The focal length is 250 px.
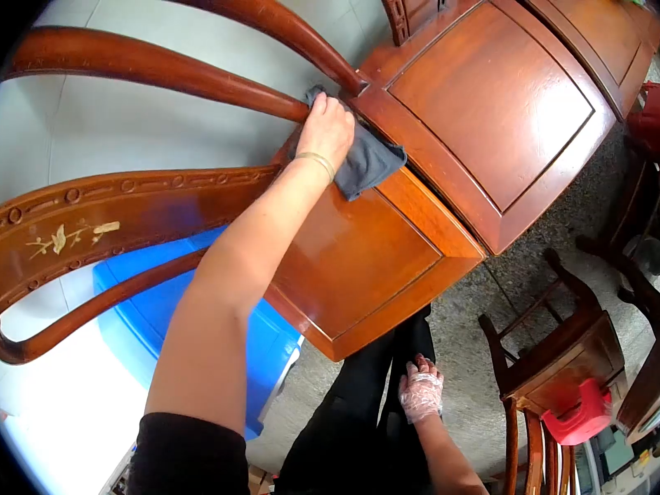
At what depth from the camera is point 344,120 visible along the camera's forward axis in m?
0.331

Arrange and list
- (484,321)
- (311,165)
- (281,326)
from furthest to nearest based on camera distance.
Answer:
1. (484,321)
2. (281,326)
3. (311,165)

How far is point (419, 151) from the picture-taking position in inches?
14.14

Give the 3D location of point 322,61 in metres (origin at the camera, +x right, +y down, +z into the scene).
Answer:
(-0.013, -0.216, 0.237)

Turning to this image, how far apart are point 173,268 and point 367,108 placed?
0.425 meters

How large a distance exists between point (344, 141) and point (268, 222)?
165 mm

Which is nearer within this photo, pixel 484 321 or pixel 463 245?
pixel 463 245

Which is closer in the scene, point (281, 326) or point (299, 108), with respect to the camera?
point (299, 108)

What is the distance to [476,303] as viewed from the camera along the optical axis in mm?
847

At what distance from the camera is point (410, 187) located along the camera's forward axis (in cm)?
37.9

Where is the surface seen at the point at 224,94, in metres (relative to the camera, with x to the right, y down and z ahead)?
(-0.107, -0.149, 0.200)

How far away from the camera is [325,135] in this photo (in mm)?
315

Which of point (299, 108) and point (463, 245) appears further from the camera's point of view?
point (463, 245)

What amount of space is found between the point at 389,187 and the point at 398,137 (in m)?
0.084

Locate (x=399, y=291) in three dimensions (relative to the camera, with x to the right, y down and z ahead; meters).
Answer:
(0.129, 0.082, 0.453)

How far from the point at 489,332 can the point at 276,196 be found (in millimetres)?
884

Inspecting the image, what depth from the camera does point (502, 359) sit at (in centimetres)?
63.1

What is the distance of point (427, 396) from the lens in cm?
41.6

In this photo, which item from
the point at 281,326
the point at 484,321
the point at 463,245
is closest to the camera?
the point at 463,245

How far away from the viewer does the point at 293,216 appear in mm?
268

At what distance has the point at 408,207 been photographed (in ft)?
1.278

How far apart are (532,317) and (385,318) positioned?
810 millimetres

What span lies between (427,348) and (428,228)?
0.411 m
